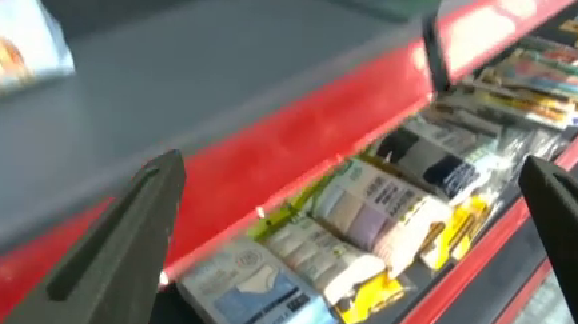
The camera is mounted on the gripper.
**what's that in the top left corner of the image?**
It's part of a mostly white package with a bit of orange on it.

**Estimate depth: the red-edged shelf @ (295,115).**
~22.1 centimetres.

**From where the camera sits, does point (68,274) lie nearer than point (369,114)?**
Yes.

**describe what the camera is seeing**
A tilted, blurry view of dark shelves with red front edges, with a row of packaged goods on the lower one and gripper fingers at the sides of the frame.

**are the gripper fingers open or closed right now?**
Open.

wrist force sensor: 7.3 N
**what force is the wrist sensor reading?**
The wrist force sensor reads 7.3 N.

